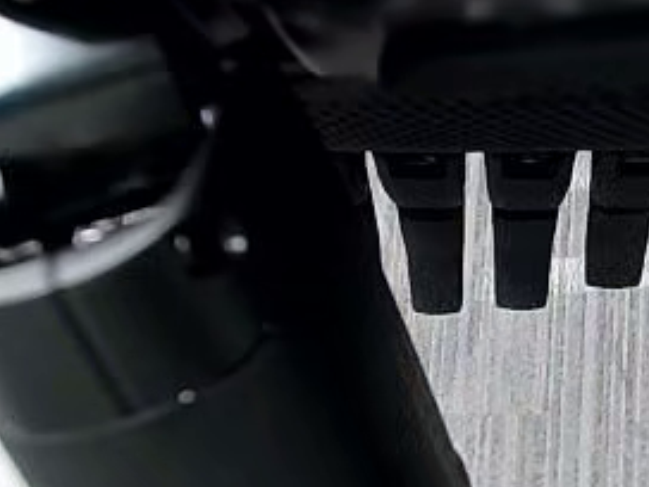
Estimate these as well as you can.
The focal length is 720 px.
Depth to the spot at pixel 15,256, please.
0.053 m
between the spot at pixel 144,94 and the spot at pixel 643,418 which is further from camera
The spot at pixel 643,418
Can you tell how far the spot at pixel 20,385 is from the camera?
0.051 m
